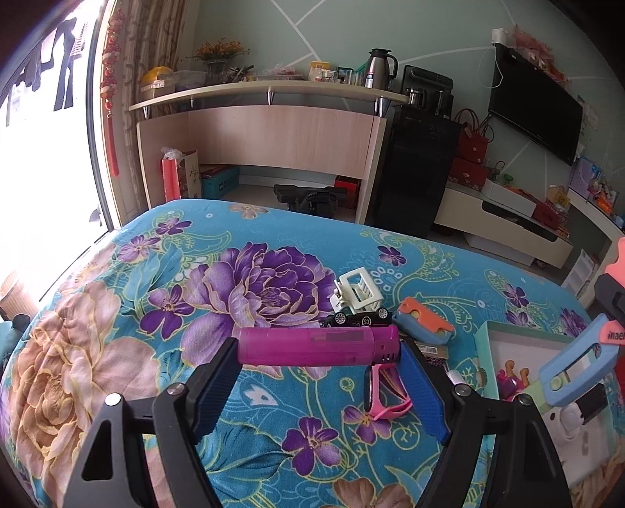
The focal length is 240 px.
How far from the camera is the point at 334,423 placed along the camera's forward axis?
0.171 meters

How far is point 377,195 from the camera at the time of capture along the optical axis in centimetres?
129.3

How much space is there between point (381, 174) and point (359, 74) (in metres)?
0.569

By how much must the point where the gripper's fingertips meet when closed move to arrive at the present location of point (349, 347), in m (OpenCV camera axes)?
(0.015, 0.000, -0.020)

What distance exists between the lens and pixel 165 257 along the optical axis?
30.0 centimetres

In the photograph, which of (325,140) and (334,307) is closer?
(334,307)

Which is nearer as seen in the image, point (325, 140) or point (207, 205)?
point (207, 205)

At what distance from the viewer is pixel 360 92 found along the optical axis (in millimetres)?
682

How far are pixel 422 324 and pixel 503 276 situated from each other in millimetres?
263

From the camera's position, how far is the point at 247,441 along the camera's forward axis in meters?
0.149

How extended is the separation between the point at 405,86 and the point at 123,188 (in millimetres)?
1746

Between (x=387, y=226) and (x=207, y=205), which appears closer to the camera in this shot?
(x=207, y=205)

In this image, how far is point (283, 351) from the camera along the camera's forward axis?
10.8 centimetres

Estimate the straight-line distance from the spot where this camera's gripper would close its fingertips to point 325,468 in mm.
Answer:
112

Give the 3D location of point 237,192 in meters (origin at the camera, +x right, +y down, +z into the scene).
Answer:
(-0.564, -0.584, 1.558)

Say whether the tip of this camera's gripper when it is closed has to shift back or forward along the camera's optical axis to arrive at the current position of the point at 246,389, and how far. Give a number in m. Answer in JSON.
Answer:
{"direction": "forward", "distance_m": 0.054}

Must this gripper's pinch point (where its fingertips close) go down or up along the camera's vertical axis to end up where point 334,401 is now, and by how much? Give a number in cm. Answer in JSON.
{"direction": "down", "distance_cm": 7.3}

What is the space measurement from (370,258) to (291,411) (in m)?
0.241

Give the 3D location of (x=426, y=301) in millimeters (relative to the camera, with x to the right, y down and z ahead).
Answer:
(145, 35, 293)

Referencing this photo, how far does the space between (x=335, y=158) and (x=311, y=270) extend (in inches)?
47.05

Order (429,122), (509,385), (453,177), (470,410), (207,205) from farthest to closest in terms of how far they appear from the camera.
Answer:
(453,177), (429,122), (207,205), (509,385), (470,410)

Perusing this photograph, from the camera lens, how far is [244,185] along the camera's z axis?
5.455ft

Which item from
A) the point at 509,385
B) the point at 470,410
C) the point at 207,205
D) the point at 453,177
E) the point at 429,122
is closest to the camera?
the point at 470,410

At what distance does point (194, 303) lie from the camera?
249 millimetres

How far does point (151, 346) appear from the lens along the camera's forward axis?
0.196 m

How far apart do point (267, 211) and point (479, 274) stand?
399mm

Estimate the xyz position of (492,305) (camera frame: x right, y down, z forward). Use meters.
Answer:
(0.271, 0.046, 0.297)
